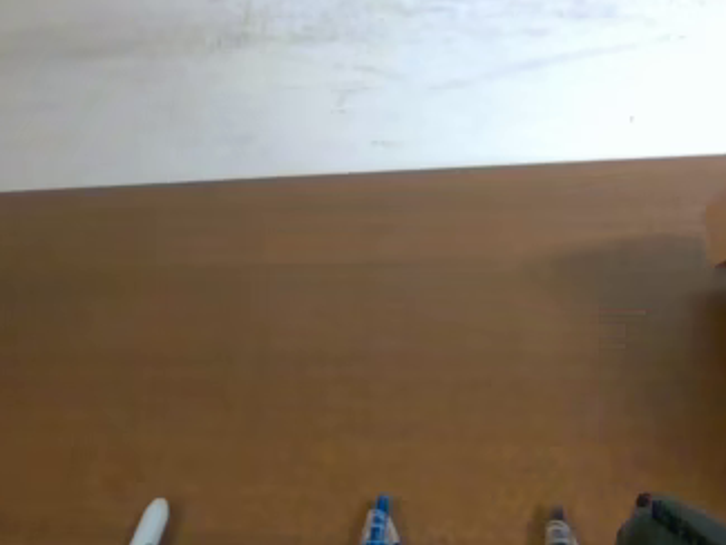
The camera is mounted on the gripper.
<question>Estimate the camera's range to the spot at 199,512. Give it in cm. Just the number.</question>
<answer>31</answer>
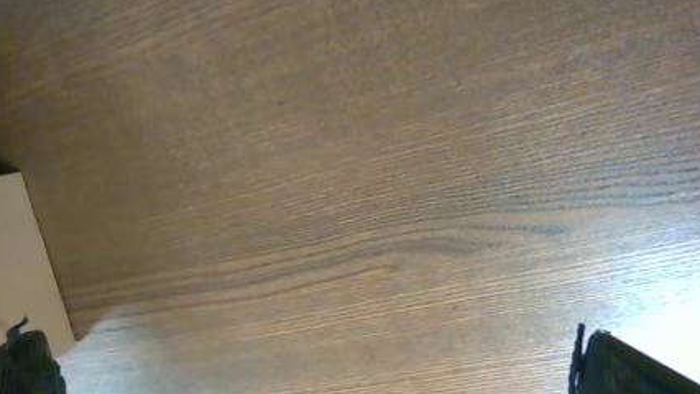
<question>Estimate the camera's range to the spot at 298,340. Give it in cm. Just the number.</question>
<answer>36</answer>
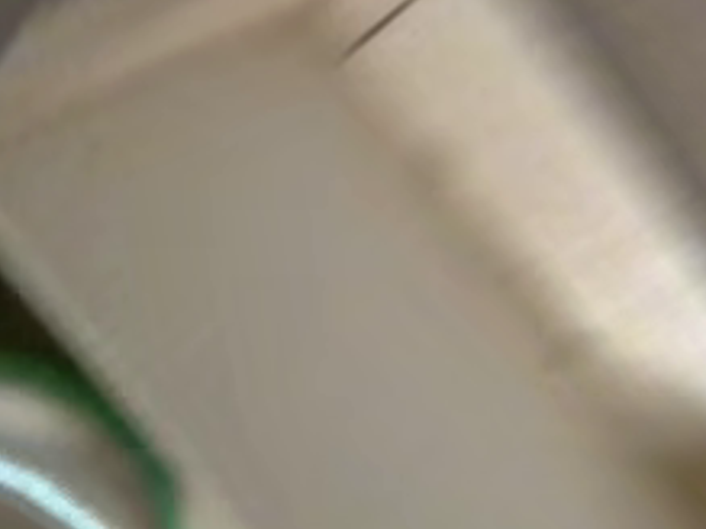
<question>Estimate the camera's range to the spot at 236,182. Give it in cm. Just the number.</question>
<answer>22</answer>
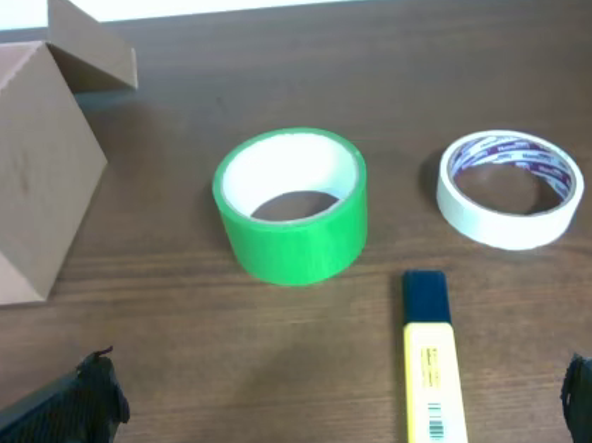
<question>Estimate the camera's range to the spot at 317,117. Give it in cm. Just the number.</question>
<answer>39</answer>
